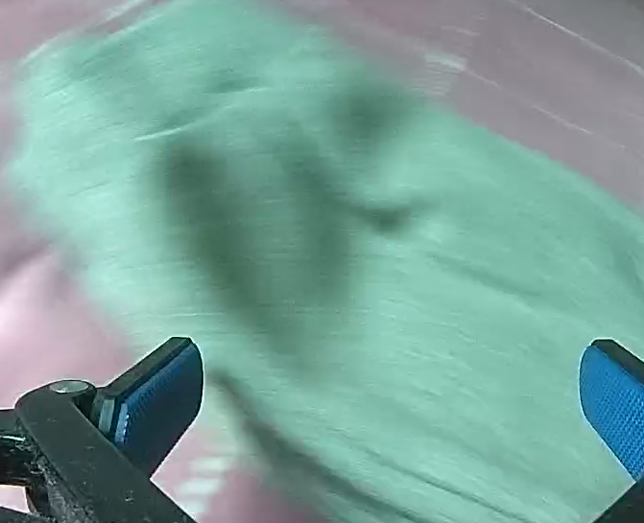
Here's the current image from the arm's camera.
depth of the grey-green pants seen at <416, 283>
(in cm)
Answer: The estimated depth of the grey-green pants seen at <416, 283> from the camera is 23.3 centimeters.
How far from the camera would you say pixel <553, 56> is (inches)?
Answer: From where the picture was taken, pixel <553, 56> is about 18.6 inches away.
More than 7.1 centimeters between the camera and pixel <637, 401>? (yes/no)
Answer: yes
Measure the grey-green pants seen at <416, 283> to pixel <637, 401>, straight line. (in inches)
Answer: The direct distance between the grey-green pants seen at <416, 283> and pixel <637, 401> works out to 4.9 inches.
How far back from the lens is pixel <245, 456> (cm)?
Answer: Looking through the camera, pixel <245, 456> is about 17.0 centimeters away.
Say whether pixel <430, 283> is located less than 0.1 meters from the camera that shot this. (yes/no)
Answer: no
